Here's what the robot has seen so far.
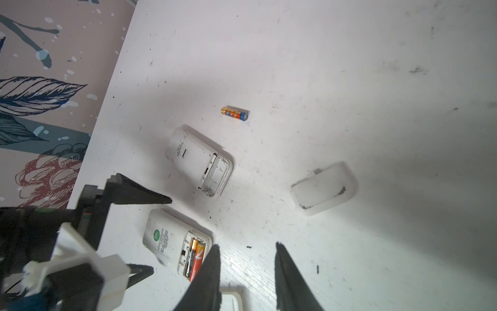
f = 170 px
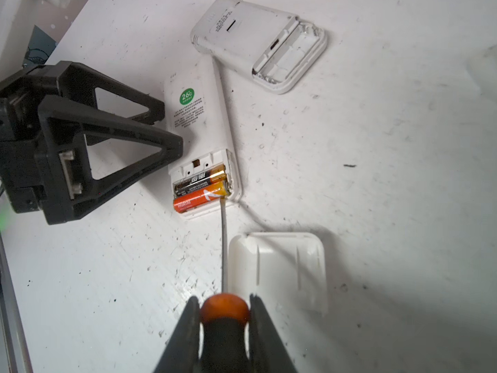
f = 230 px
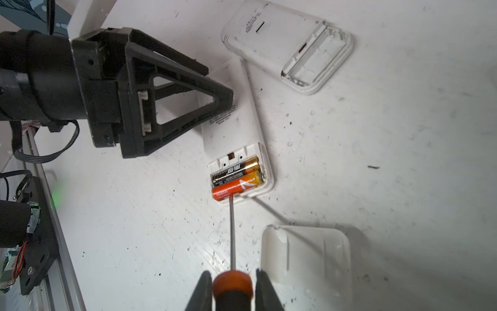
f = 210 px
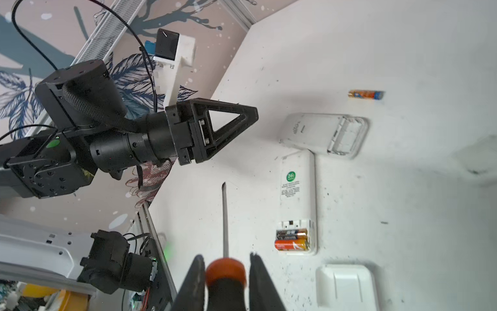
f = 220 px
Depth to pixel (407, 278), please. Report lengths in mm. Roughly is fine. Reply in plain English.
The distance from the camera to pixel (407, 278) is 203 millimeters.
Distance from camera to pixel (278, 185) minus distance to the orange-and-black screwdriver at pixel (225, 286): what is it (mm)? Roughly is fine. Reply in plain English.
Measured from the camera, pixel (278, 185) sits behind the orange-and-black screwdriver at pixel (225, 286) by 265 millimeters.
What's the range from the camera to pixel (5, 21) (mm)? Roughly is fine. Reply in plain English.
The photo places pixel (5, 21) at a depth of 474 millimeters.
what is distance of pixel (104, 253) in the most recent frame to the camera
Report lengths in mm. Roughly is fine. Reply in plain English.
Pixel (104, 253) in the most recent frame lies at roughly 397 millimeters from the camera.
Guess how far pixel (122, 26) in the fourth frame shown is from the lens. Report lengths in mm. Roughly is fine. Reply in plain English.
Pixel (122, 26) in the fourth frame shown is at a depth of 575 millimeters.
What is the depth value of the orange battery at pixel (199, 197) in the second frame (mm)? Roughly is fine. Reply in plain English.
In camera coordinates, the orange battery at pixel (199, 197) in the second frame has a depth of 156 millimeters.
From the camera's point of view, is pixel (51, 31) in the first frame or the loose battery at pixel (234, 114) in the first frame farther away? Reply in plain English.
Depth comparison of the loose battery at pixel (234, 114) in the first frame and pixel (51, 31) in the first frame: the farther is pixel (51, 31) in the first frame.
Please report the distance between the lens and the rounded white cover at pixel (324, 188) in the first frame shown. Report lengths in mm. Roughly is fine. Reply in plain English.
The rounded white cover at pixel (324, 188) in the first frame shown has a depth from the camera of 160 millimeters.
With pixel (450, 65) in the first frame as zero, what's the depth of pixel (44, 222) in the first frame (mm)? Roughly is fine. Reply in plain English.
How much farther pixel (44, 222) in the first frame is than pixel (450, 65) in the first frame from the camera: 36 millimeters.
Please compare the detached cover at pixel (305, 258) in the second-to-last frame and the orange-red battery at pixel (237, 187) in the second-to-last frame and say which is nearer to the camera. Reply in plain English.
Between the detached cover at pixel (305, 258) in the second-to-last frame and the orange-red battery at pixel (237, 187) in the second-to-last frame, the one more in the foreground is the detached cover.
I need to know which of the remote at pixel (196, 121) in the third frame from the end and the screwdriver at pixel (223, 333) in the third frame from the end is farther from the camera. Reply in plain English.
Between the remote at pixel (196, 121) in the third frame from the end and the screwdriver at pixel (223, 333) in the third frame from the end, the greater distance from the camera belongs to the remote.
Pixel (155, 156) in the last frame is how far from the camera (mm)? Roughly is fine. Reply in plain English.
In camera coordinates, pixel (155, 156) in the last frame has a depth of 260 millimeters.
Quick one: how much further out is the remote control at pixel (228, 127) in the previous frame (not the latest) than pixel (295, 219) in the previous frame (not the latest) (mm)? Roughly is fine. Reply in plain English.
From the viewpoint, the remote control at pixel (228, 127) in the previous frame (not the latest) is farther than pixel (295, 219) in the previous frame (not the latest) by approximately 31 millimeters.
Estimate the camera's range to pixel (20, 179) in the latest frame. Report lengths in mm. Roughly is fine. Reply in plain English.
From the lens, pixel (20, 179) in the latest frame is about 234 millimeters away.
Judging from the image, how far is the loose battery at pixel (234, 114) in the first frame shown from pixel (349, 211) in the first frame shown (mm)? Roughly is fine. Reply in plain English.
The loose battery at pixel (234, 114) in the first frame shown and pixel (349, 211) in the first frame shown are 166 millimeters apart.
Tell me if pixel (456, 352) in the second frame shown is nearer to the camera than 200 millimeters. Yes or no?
Yes
